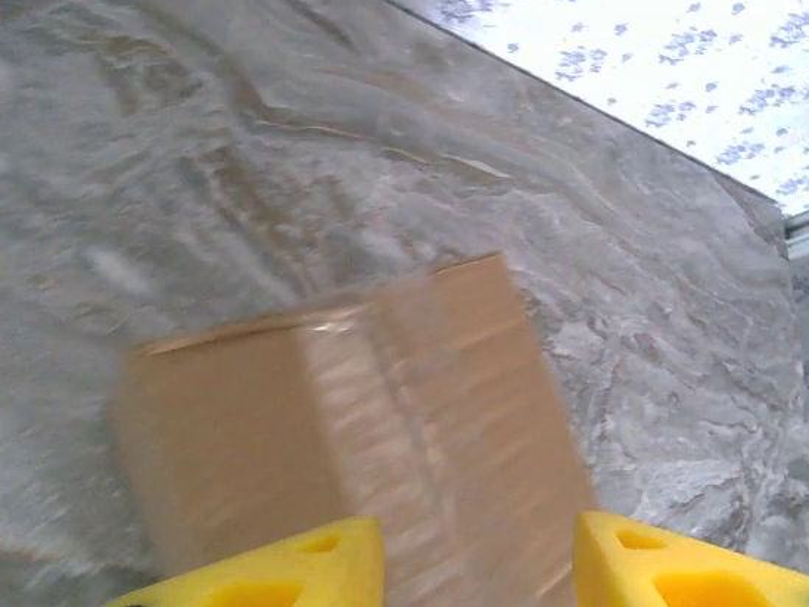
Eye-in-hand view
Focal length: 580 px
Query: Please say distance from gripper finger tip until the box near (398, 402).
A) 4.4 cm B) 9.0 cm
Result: B) 9.0 cm
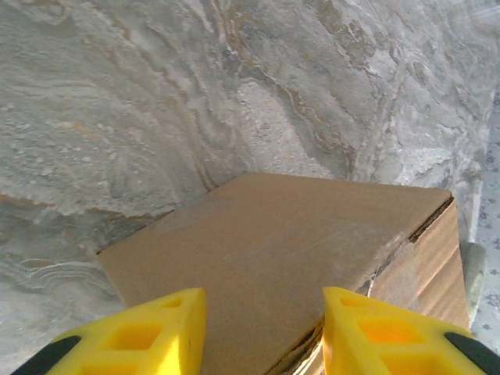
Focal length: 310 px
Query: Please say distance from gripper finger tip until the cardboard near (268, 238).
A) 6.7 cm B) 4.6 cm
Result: B) 4.6 cm
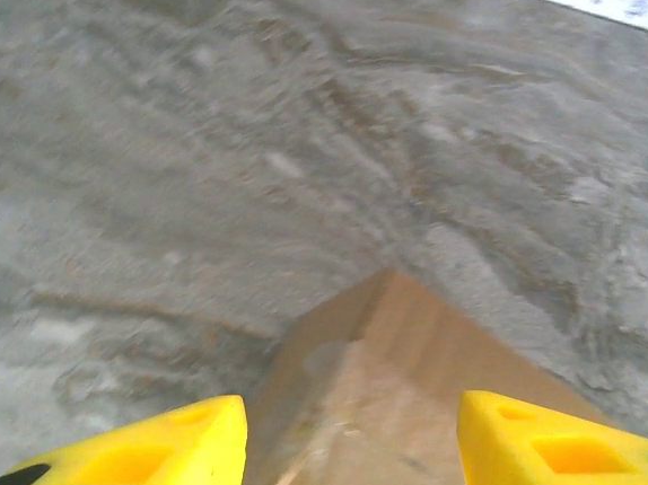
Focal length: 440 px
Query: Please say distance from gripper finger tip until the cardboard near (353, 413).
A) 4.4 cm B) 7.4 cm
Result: B) 7.4 cm
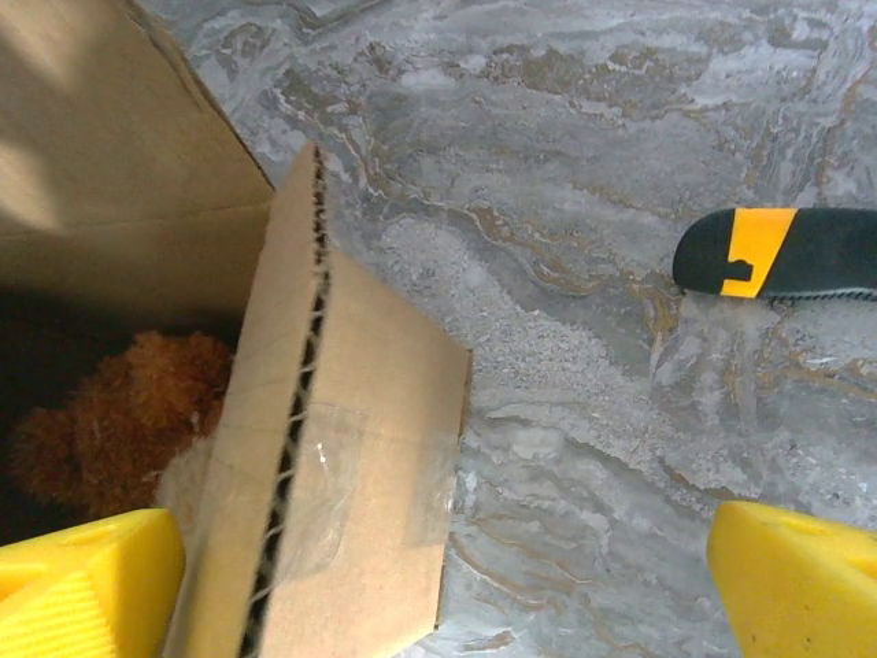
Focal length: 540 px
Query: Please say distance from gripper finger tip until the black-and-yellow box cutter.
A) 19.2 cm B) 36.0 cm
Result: A) 19.2 cm
